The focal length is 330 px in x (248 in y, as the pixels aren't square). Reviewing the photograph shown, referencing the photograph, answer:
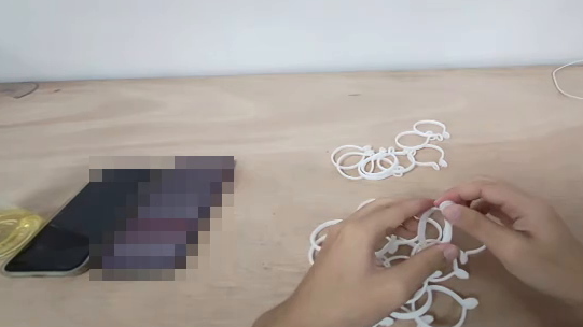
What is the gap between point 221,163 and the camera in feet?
1.535

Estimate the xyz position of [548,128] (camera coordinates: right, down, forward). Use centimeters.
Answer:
(34.5, -5.5, 38.3)

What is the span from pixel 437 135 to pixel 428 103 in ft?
0.315

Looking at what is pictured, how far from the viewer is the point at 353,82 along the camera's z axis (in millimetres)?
554

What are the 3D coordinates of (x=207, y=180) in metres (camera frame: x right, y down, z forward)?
(-0.092, 0.022, 0.451)

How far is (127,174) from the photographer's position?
0.456m

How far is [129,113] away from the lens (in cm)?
61.5

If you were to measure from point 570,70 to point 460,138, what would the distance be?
1.044 ft

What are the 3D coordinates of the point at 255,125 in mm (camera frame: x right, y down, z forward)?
(-51, -75, 525)

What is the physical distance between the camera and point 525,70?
1.570 feet

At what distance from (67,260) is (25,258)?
0.149 feet

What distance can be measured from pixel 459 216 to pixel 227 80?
1.807 feet

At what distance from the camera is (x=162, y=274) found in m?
0.360

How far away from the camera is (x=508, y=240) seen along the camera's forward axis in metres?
0.210

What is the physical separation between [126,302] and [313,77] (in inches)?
17.46

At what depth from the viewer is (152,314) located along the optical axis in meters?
0.359

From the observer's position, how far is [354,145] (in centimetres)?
43.9
